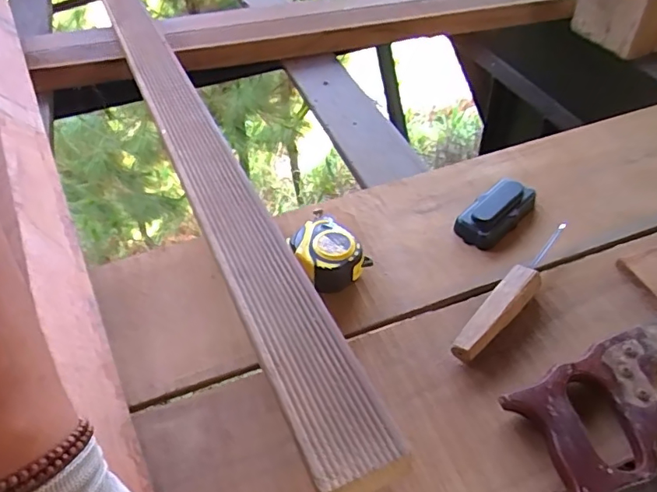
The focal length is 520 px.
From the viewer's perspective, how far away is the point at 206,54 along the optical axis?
96.1cm

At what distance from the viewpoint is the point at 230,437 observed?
0.447 metres

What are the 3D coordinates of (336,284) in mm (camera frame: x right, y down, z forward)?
(8, 39, 527)

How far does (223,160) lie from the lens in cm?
58.3

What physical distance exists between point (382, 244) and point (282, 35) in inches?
20.90

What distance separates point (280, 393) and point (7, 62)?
70.5 cm

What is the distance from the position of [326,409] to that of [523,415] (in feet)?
0.600

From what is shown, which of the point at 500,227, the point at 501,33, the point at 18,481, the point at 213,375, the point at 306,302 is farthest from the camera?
the point at 501,33

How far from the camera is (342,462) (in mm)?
343

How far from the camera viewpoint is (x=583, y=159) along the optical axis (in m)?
0.695

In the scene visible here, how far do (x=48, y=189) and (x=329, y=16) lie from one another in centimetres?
60.7

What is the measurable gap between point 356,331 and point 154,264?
0.242 m

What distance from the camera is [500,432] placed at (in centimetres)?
44.2

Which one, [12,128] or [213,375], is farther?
[12,128]

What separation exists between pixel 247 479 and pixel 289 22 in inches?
31.06

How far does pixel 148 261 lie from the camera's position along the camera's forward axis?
0.588 m

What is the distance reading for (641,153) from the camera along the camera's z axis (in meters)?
0.706

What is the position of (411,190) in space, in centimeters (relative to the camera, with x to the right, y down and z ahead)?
(10.5, -7.1, 66.2)

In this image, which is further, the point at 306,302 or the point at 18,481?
the point at 306,302

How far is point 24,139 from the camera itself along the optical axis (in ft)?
2.115

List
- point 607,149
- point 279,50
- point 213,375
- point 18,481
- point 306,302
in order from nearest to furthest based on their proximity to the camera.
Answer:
point 18,481, point 306,302, point 213,375, point 607,149, point 279,50

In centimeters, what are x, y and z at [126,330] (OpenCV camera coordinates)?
(-20.8, 8.7, 53.6)

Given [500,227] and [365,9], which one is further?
[365,9]
